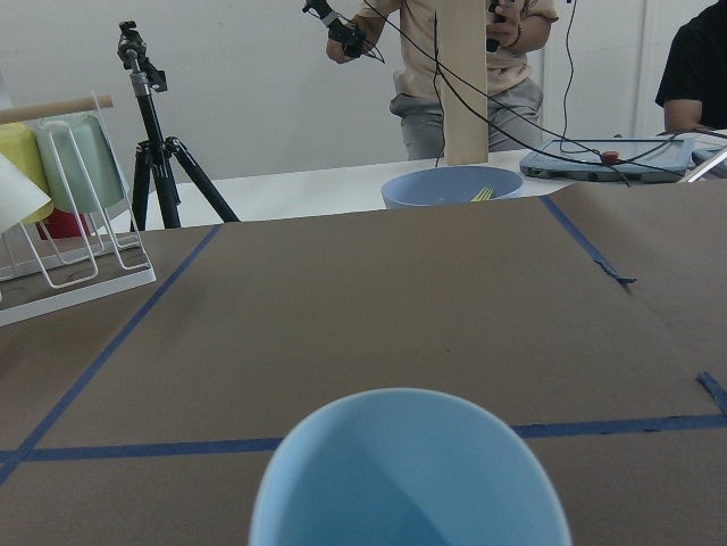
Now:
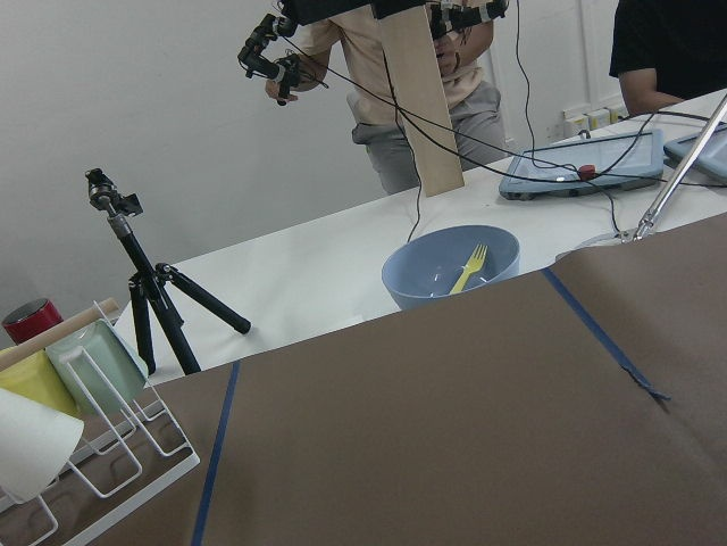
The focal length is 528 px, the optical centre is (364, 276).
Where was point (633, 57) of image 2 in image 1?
[681, 85]
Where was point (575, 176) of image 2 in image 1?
[597, 160]
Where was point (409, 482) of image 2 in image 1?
[353, 312]
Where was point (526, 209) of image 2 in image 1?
[542, 183]
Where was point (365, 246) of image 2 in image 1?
[375, 190]
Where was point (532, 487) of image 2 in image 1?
[473, 325]
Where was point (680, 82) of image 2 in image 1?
[725, 120]
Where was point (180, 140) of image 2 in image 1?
[226, 92]
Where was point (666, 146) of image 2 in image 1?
[694, 151]
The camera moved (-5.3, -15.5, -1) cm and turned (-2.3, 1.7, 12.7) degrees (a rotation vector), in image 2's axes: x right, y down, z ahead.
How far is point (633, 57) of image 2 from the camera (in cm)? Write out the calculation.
In image 1: (681, 85)
Lens distortion: small
With the camera's turn undone = (681, 85) rotated by (2.3, -1.7, -12.7) degrees = (614, 0)
Disparity in y = 0 - 57 = -57 px
Pixels from centre = 0 - 276 = -276 px
Depth = (focal length · move down - pixels from centre · move ahead) / disparity = (528 · (-15.5) - (-276) · (-1)) / (-57) = (-8184 - 276) / (-57) = -8460 / (-57) = 148.4 cm
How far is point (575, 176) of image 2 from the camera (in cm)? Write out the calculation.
In image 1: (597, 160)
Lens distortion: small
With the camera's turn undone = (597, 160) rotated by (2.3, -1.7, -12.7) degrees = (548, 92)
Disparity in y = 92 - 176 = -84 px
Pixels from centre = 92 - 276 = -184 px
Depth = (focal length · move down - pixels from centre · move ahead) / disparity = (528 · (-15.5) - (-184) · (-1)) / (-84) = (-8184 - 184) / (-84) = -8368 / (-84) = 99.6 cm
